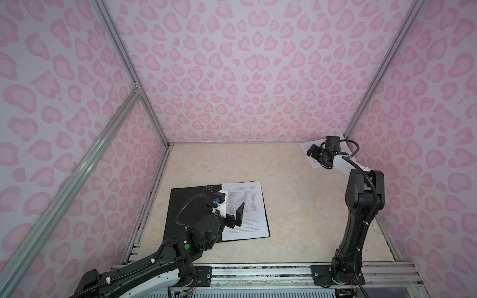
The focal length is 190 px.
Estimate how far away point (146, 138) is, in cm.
105.4
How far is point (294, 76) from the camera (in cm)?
94.0
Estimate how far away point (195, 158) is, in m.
1.17
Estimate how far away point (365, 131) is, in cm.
107.2
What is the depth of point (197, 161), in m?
1.14
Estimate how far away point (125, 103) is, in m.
0.85
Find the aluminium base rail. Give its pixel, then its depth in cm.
(374, 274), 76.2 cm
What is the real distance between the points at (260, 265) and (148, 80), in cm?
102.5
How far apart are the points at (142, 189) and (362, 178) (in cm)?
102.7
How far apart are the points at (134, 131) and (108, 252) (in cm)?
55.3
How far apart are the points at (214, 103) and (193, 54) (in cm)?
26.3
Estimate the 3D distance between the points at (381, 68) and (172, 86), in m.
1.03
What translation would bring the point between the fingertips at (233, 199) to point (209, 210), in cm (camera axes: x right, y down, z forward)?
-8.1, 2.5, -7.0
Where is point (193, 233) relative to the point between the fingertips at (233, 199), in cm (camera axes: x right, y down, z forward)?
-11.5, 6.8, -16.4
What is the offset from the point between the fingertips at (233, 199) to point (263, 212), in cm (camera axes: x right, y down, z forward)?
13.8, 10.1, 17.4
